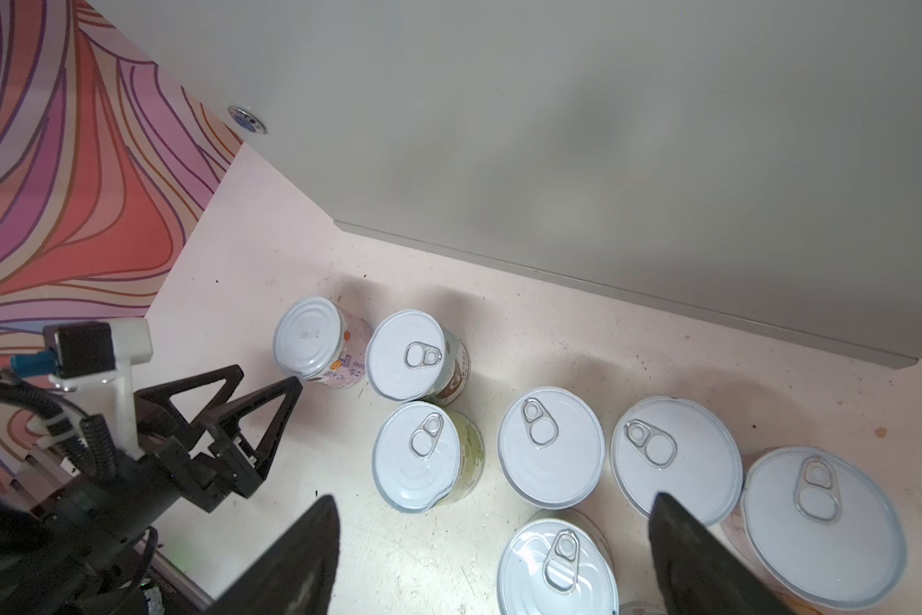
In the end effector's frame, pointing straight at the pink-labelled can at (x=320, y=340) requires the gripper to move down.
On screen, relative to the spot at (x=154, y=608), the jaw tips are higher.
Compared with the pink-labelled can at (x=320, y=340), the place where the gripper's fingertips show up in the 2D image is lower.
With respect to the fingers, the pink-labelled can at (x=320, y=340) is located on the left.
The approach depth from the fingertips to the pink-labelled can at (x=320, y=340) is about 23.1 centimeters.
